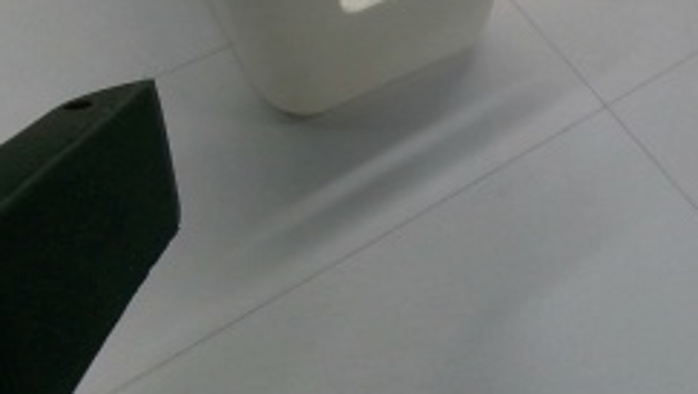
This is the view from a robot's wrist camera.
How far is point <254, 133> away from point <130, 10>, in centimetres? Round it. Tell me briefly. Straight-line distance, point <254, 133> to point <130, 10>: 7 centimetres.
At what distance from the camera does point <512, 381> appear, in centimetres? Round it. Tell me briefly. The picture puts point <512, 381> at a depth of 18 centimetres.
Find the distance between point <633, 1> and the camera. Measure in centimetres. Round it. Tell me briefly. Point <633, 1> sits 23 centimetres from the camera.
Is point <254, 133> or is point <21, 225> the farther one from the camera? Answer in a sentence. Of point <254, 133> and point <21, 225>, the more remote from the camera is point <254, 133>.
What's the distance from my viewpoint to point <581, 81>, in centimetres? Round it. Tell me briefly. From the lens, point <581, 81> is about 22 centimetres away.
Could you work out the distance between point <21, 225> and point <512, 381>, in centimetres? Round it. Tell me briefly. The straight-line distance between point <21, 225> and point <512, 381> is 15 centimetres.
